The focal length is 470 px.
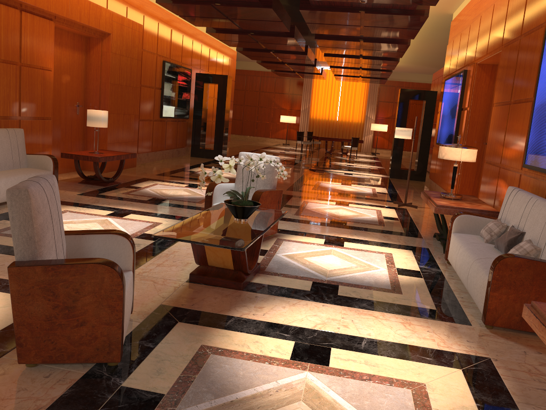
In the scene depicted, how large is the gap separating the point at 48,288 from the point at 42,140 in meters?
6.09

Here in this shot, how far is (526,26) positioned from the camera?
5675mm

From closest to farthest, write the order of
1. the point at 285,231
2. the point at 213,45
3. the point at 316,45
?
the point at 285,231
the point at 213,45
the point at 316,45

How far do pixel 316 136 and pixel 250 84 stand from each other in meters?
7.09

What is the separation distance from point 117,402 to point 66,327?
489 mm

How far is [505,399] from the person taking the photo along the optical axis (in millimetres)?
2624

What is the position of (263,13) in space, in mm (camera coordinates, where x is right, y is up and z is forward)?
(-181, 3171, 8671)

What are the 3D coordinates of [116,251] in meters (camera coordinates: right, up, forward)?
(-1.02, -0.43, 3.07)

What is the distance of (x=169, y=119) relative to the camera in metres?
12.9

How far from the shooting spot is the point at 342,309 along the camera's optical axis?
12.1ft

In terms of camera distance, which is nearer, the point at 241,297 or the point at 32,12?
the point at 241,297

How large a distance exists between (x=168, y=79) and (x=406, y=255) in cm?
894

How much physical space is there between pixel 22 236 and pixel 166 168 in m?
8.70

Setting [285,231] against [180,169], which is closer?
[285,231]

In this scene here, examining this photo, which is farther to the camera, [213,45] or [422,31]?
[213,45]

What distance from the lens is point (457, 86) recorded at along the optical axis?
9.15 m

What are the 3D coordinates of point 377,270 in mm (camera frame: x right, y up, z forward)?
(1050, -850, 4737)

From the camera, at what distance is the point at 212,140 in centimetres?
1689

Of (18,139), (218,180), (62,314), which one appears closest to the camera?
(62,314)

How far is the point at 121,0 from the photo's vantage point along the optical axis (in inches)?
385

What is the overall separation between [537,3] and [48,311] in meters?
5.78

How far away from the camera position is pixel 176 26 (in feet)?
41.6

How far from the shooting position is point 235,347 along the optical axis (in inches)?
116
